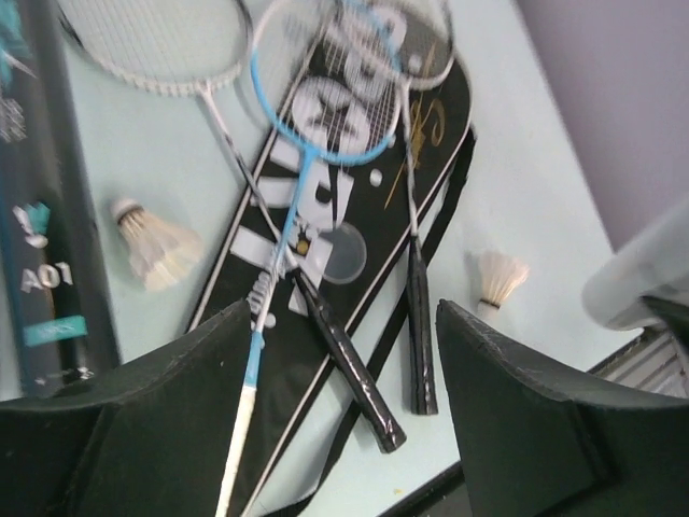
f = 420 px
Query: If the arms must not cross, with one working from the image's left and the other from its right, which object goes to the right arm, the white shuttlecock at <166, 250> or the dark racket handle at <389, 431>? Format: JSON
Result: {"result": "the dark racket handle"}
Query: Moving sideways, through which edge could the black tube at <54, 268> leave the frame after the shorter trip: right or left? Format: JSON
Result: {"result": "left"}
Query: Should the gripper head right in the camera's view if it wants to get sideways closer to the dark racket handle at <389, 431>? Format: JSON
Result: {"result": "yes"}
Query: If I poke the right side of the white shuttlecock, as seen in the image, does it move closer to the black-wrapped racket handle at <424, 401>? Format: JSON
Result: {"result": "no"}
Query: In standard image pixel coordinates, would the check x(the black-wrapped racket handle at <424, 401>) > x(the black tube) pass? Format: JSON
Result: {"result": "yes"}
